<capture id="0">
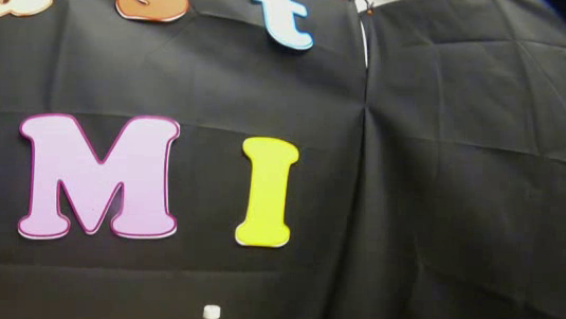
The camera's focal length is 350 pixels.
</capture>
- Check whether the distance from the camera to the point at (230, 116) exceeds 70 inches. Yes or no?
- no
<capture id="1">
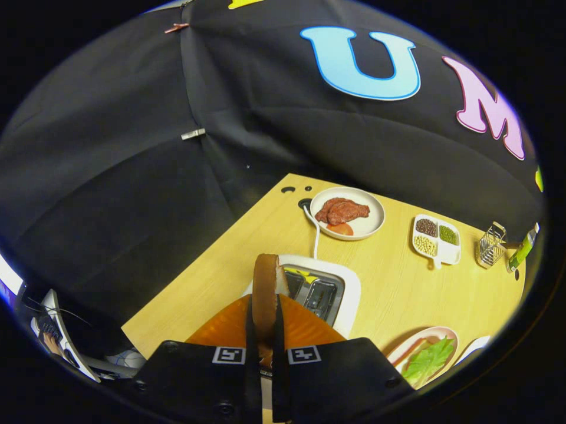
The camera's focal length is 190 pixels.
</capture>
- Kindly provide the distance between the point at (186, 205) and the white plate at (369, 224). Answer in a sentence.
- It comes to 28.3 inches.
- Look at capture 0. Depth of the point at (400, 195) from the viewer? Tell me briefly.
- Close to 40.7 inches.
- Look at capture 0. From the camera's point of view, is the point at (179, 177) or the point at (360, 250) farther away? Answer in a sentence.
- The more distant is the point at (360, 250).
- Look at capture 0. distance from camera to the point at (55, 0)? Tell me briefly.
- 28.5 inches, roughly.
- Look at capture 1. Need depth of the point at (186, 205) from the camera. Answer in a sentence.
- It's about 30.5 inches away.
